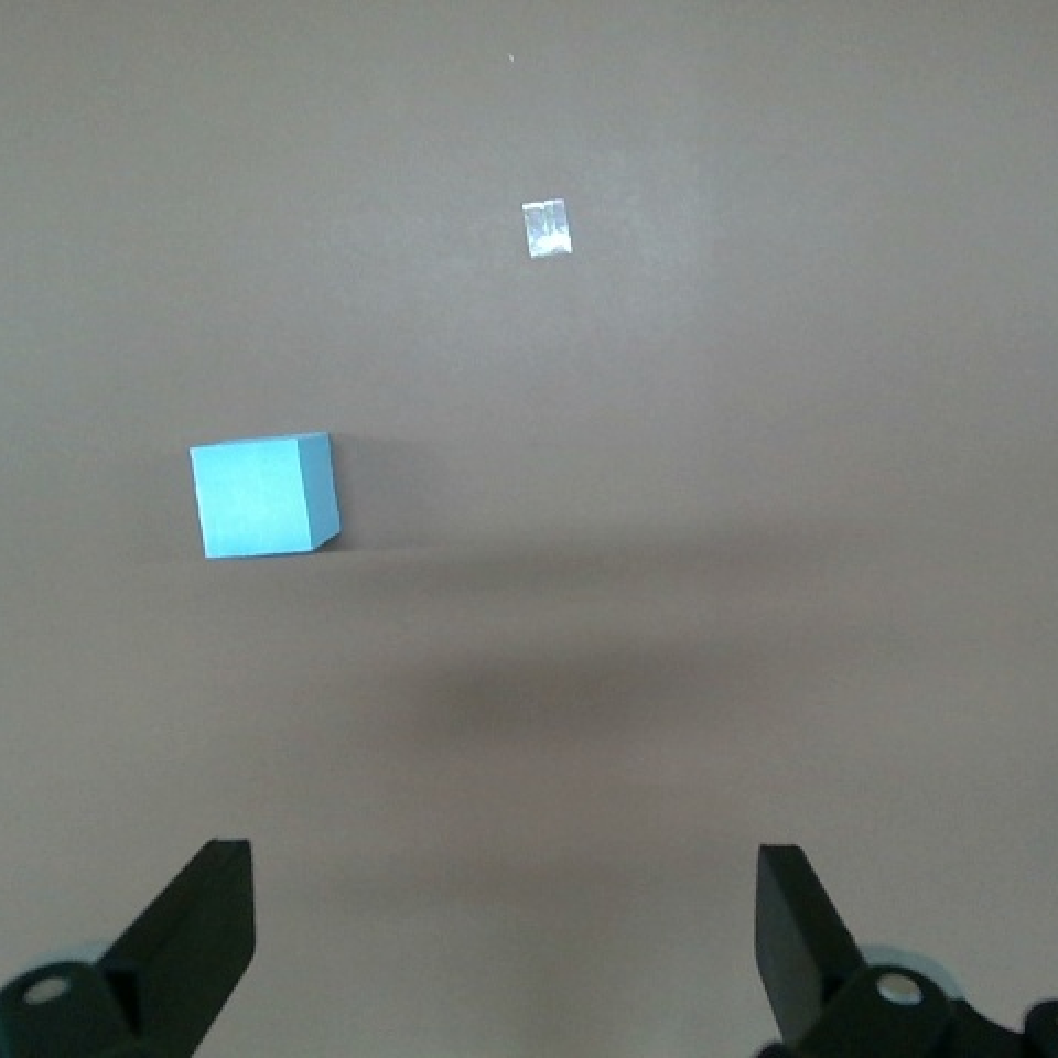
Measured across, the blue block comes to 7.5 centimetres.
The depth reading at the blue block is 46.2 centimetres.
